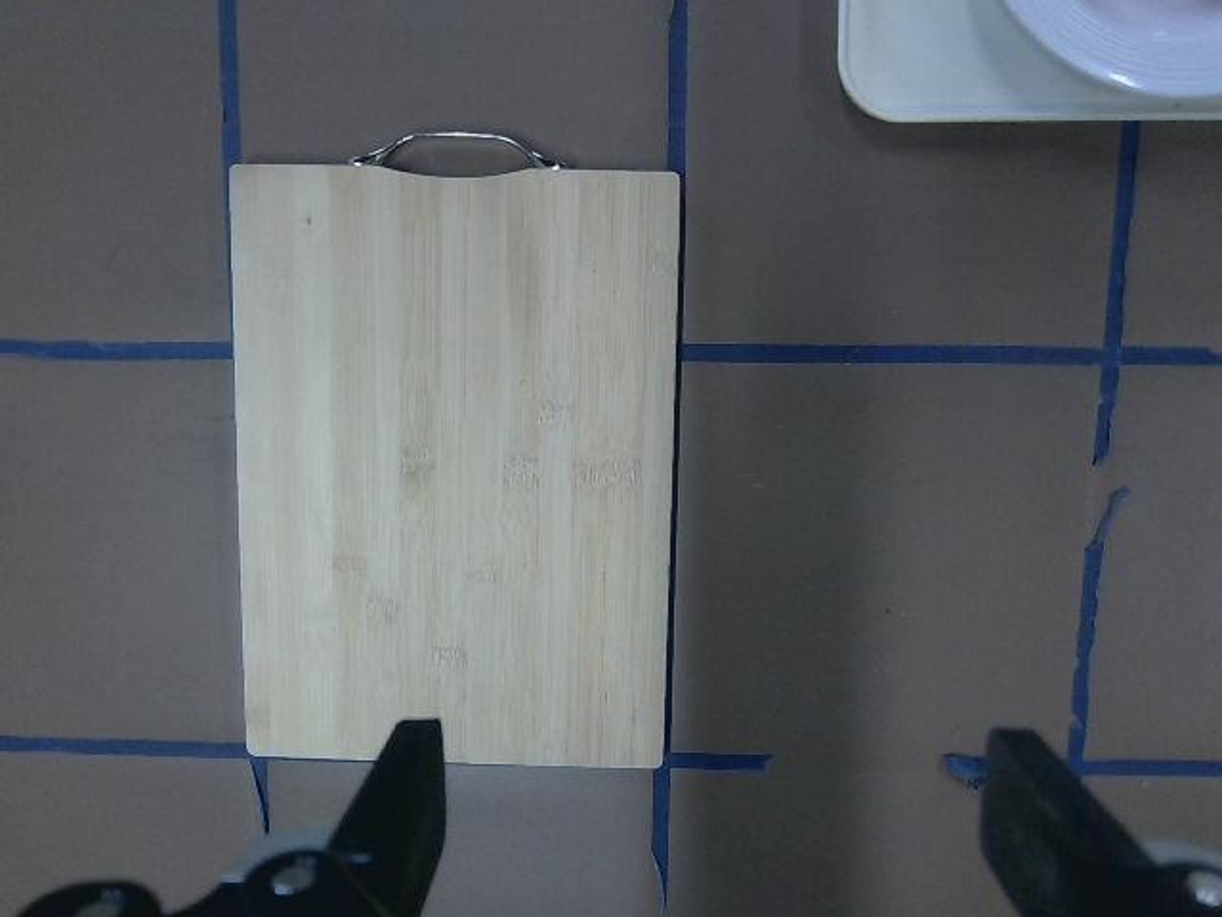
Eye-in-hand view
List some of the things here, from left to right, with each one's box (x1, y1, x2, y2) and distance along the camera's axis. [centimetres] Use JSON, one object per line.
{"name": "wooden cutting board", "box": [231, 166, 680, 766], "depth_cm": 48.8}
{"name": "white tray", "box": [838, 0, 1222, 122], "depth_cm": 46.3}

